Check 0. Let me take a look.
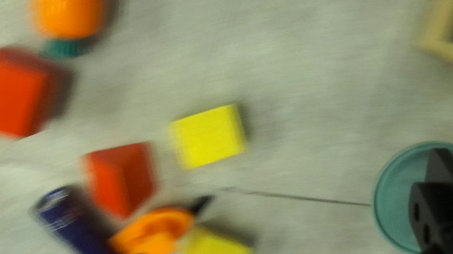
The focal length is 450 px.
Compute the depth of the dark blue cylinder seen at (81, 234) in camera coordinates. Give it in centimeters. 33.2 centimeters or so.
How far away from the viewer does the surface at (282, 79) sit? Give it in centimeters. 33.9 centimeters from the camera.
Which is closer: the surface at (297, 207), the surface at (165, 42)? The surface at (165, 42), it seems.
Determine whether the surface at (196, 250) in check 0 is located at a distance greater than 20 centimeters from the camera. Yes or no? yes
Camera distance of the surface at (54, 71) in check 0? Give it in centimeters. I'd estimate 29.1 centimeters.
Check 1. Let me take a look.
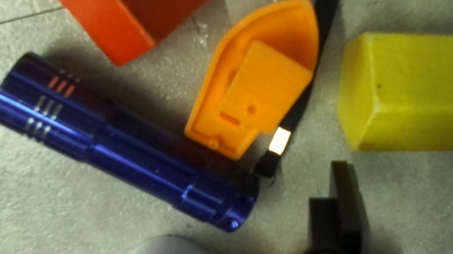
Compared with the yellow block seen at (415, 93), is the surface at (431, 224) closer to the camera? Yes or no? no
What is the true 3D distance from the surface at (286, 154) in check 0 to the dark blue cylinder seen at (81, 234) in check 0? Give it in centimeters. Roughly 16.2 centimeters in a straight line.
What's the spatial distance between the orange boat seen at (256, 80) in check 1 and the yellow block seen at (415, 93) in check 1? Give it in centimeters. About 4.9 centimeters apart.
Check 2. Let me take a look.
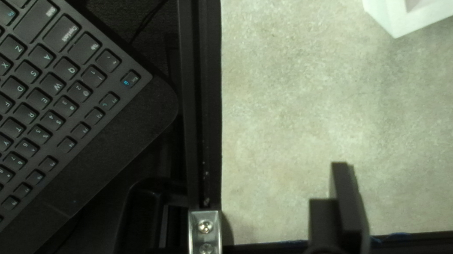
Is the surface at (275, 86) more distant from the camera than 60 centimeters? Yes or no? no
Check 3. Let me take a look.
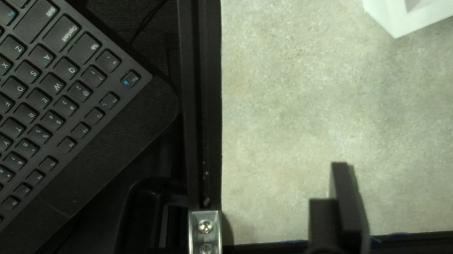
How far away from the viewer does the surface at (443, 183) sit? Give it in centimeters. Depth: 28.1 centimeters.
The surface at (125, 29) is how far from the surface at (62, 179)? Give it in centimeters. Just about 73.4 centimeters.
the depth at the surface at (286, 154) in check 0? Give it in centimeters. Depth: 36.5 centimeters.
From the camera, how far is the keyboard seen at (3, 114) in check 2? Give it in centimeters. I'd estimate 42.0 centimeters.
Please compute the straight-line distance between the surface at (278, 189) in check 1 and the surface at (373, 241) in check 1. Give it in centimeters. approx 5.2 centimeters
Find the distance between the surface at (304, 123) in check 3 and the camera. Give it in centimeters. Looks like 25.4 centimeters.
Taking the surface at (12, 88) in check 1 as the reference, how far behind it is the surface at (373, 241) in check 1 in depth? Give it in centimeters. Roughly 5.1 centimeters.
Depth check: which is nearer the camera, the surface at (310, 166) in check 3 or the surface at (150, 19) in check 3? That would be the surface at (310, 166) in check 3.
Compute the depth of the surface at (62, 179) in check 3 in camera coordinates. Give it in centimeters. Looks like 46.0 centimeters.
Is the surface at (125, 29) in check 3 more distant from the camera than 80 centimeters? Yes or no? yes
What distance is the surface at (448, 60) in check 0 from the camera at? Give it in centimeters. It's roughly 36.0 centimeters from the lens.
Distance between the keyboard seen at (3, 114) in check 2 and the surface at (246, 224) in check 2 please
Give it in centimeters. 25.0 centimeters or so.
